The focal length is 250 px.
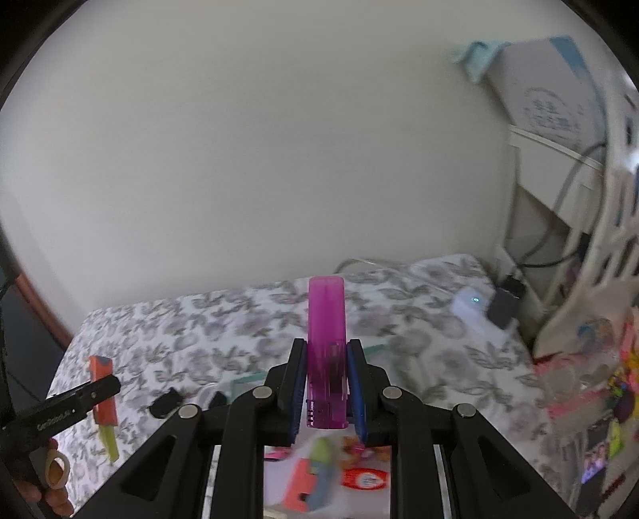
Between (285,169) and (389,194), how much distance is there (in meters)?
0.195

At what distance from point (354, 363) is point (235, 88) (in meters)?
0.444

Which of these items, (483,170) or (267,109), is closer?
(267,109)

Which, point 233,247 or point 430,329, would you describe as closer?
point 430,329

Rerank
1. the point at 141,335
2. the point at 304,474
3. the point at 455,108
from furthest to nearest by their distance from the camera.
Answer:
1. the point at 141,335
2. the point at 455,108
3. the point at 304,474

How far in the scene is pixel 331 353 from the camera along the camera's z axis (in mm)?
117

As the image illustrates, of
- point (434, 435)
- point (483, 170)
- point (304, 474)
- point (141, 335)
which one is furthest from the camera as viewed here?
point (141, 335)

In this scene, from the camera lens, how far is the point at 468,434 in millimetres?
54

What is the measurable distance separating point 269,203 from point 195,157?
177 mm

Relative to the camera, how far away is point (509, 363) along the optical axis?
275 mm

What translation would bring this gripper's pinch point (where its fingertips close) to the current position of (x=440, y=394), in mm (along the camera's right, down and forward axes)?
(155, 115, 149)

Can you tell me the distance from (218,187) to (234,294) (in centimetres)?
23.4

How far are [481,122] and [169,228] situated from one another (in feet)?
2.224

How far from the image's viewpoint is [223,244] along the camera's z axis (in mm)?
493

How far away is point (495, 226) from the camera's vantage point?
44.4 centimetres

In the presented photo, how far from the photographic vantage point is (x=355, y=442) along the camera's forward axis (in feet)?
0.784

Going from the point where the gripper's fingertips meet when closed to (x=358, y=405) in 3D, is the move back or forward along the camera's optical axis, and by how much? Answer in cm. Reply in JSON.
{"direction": "back", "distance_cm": 5.0}

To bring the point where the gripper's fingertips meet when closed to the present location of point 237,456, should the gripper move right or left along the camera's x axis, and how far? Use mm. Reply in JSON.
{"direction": "left", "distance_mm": 24}

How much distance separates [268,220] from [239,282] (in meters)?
0.174

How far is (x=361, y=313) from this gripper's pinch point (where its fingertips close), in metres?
0.289

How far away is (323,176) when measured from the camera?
406 mm

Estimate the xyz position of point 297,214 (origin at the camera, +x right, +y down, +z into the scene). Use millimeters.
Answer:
(-50, -127, 451)

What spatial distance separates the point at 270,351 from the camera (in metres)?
0.388

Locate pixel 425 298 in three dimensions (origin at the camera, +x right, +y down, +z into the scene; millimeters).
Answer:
(179, 31, 406)

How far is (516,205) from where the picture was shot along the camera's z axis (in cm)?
40.1

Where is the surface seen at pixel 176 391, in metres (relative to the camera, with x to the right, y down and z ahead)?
(-0.247, 0.185, 0.327)

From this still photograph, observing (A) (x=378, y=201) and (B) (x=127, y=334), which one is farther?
(B) (x=127, y=334)
